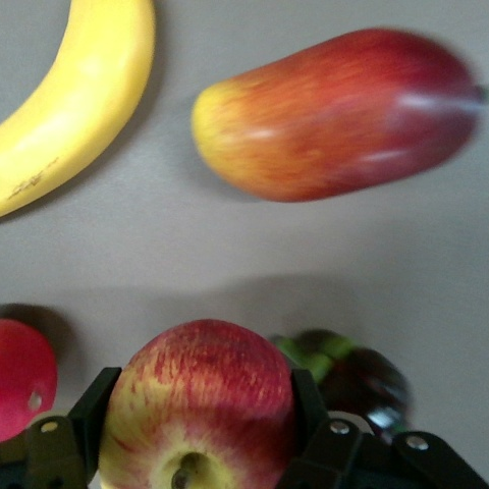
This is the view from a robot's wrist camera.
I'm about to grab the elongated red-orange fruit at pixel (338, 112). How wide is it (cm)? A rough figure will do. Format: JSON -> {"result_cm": 6}
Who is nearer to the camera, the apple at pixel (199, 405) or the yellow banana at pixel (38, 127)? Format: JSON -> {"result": "apple"}
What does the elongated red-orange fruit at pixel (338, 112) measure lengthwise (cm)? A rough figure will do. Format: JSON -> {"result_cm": 11}
